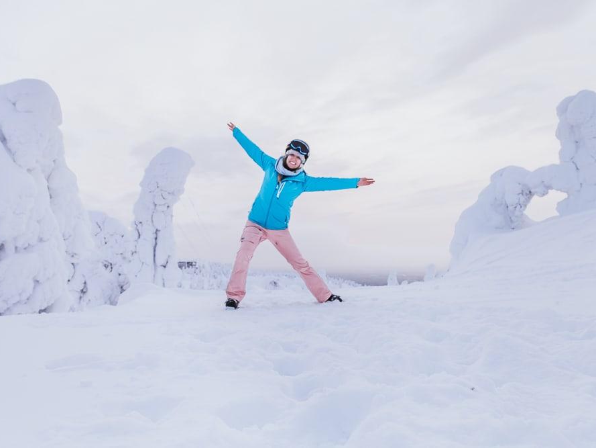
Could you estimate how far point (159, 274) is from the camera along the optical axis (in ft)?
68.7

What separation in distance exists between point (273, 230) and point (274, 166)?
109 cm

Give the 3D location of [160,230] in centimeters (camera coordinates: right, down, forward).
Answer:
(-773, 34, 2090)

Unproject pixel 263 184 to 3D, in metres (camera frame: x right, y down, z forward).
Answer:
(-0.58, -0.67, 6.31)

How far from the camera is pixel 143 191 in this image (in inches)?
810

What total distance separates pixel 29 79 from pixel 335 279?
38883mm

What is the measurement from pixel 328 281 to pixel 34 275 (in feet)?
94.3

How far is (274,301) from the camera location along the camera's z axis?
659cm

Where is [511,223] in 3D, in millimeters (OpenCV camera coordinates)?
(8450, -28, 14729)

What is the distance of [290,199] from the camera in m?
6.21

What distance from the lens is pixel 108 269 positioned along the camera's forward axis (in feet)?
73.2

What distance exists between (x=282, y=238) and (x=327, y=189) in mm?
1133

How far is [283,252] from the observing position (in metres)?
6.30

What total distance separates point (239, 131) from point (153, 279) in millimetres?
16496

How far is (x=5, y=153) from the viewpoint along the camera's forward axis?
27.0 feet

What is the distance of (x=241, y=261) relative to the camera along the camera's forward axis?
19.6 feet

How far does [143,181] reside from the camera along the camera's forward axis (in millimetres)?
20473

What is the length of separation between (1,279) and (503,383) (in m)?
9.58
